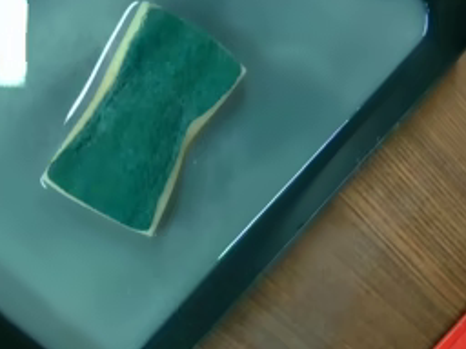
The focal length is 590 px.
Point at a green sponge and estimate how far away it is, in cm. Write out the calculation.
Location: (173, 73)
Edge pixels: (96, 210), (197, 27)
Size in pixels = sqrt((197 - 96)^2 + (210 - 27)^2) = 209 px
True size ≈ 8.8 cm
Distance = focal length * true size / size in pixels = 590 * 8.8 / 209 = 24.8 cm
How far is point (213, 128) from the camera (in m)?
0.284
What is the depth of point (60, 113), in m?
0.271
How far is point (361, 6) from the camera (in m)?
0.288
